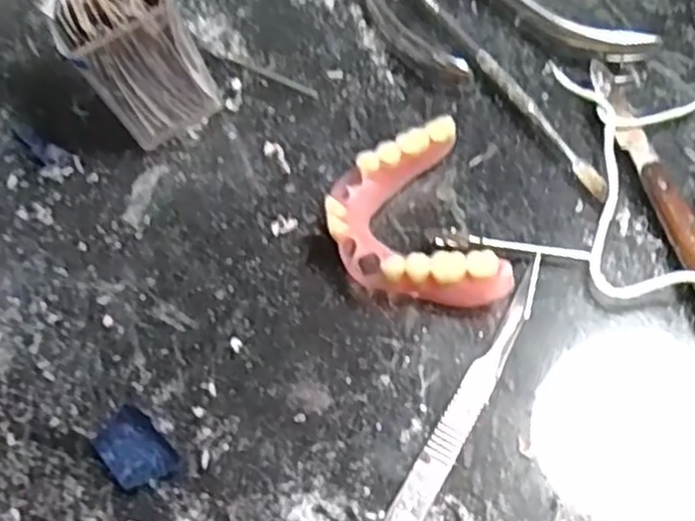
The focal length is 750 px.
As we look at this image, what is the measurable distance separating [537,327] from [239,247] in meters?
0.099

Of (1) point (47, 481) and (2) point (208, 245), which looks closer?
(1) point (47, 481)

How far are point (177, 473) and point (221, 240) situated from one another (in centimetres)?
7.6

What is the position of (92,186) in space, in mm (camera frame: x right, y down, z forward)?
(-84, -24, 267)

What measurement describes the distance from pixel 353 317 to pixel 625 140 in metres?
0.106

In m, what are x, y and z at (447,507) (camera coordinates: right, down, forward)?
(0.029, 0.071, 0.207)

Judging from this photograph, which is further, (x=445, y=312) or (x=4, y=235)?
(x=4, y=235)

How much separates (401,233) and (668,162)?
94 mm

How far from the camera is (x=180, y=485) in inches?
8.68

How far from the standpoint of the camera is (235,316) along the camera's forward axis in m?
0.243

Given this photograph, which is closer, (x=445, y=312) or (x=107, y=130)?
(x=445, y=312)

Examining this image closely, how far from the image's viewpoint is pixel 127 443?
8.90 inches

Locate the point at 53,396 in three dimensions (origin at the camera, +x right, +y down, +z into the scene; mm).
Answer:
(-89, 42, 237)

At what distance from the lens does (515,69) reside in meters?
0.269

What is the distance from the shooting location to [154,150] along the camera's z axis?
0.885 feet

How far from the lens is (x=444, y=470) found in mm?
209

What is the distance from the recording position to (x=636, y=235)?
0.235m

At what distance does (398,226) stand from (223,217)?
0.058 metres

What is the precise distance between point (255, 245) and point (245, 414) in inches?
2.21

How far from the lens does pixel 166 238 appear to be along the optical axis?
10.11 inches

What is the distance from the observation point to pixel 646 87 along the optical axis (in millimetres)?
259
